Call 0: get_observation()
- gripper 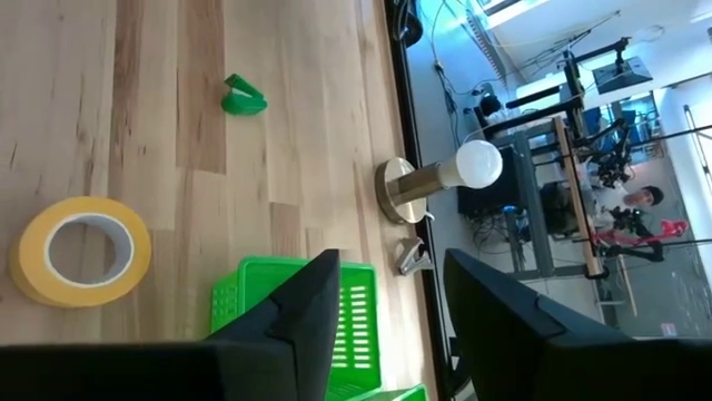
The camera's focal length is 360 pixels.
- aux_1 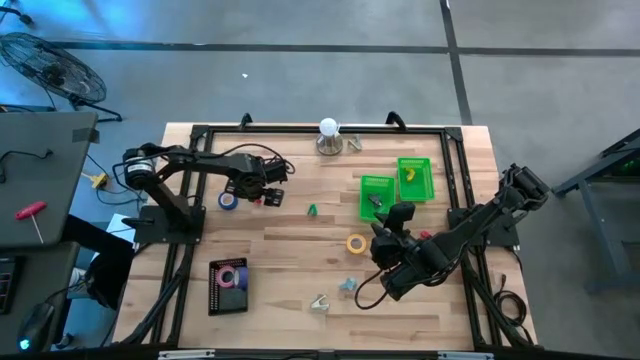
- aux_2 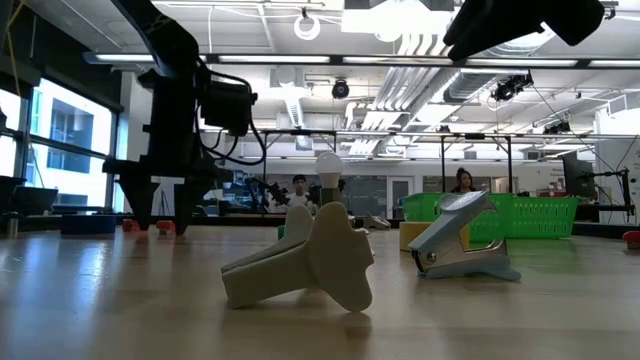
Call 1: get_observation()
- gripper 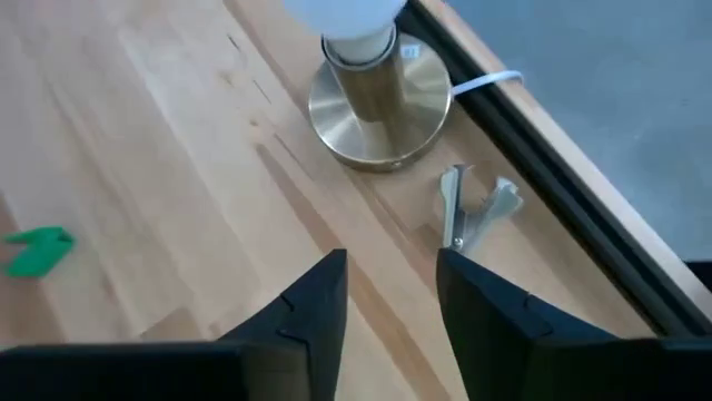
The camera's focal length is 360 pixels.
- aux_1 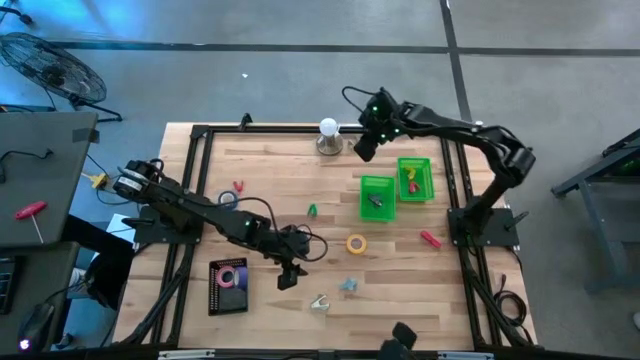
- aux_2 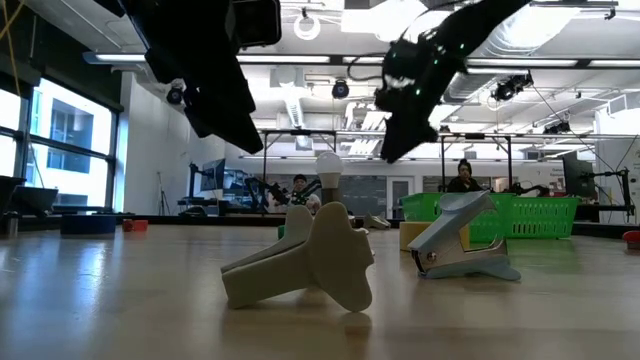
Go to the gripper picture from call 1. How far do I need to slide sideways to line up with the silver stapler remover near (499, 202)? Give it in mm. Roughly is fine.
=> right 71 millimeters
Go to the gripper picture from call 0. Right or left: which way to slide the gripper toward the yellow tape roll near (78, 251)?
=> left
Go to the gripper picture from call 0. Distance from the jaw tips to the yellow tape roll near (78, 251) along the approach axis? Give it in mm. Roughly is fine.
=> 96 millimeters
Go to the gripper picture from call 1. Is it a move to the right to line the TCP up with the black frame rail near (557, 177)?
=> yes
